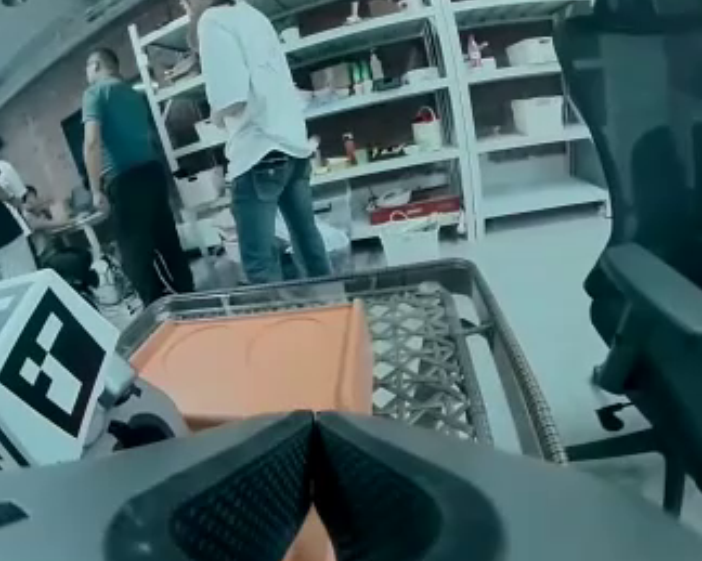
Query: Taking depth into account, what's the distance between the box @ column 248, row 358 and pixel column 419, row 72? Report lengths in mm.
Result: 2011 mm
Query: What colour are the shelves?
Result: White
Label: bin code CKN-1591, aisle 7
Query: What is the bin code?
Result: The bin code is CKN-1591.
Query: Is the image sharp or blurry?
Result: The image is somewhat blurry, with soft detail in the background.
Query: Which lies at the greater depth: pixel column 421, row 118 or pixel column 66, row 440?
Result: pixel column 421, row 118
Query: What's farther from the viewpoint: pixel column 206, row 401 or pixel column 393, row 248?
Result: pixel column 393, row 248
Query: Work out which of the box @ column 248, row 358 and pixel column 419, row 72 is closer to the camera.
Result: the box @ column 248, row 358
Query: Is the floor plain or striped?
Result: Plain
